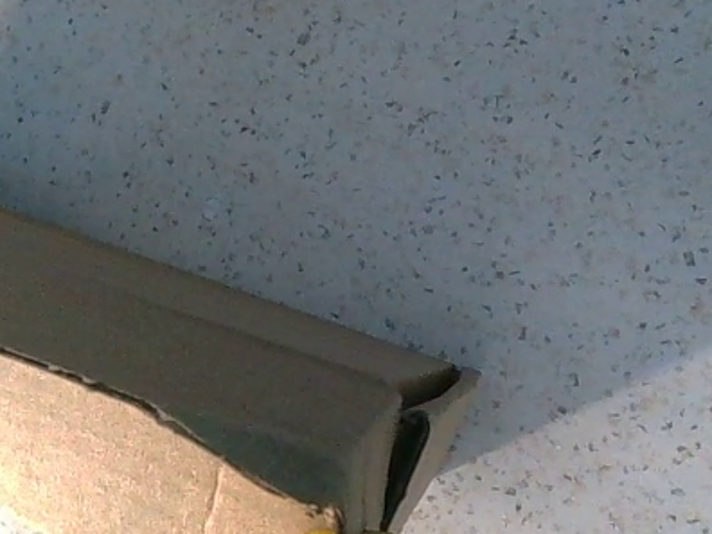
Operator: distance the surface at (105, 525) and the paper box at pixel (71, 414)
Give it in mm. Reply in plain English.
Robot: Measured in 3D, the distance from the surface at (105, 525) to the paper box at pixel (71, 414) is 18 mm.
